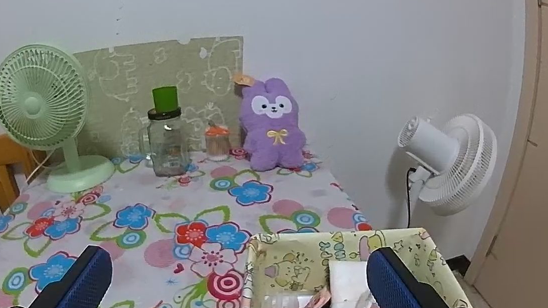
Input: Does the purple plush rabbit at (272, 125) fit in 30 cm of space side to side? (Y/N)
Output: Y
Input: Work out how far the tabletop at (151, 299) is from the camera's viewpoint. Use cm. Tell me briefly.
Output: From where the picture was taken, the tabletop at (151, 299) is about 34.5 cm away.
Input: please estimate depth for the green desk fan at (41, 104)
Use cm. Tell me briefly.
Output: The distance between the lens and the green desk fan at (41, 104) is 48.0 cm.
